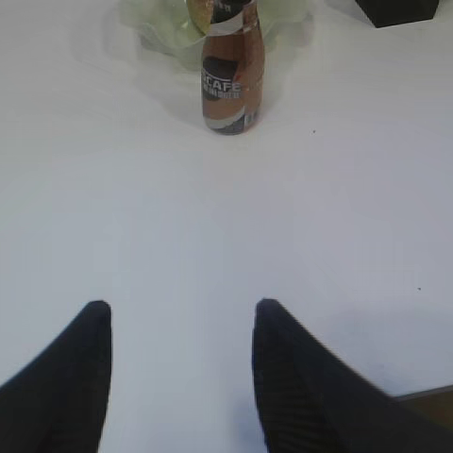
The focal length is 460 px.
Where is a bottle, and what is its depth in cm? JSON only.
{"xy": [234, 49], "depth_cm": 39.1}
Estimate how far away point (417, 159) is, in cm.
42.7
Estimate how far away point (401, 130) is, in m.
0.450
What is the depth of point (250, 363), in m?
0.327
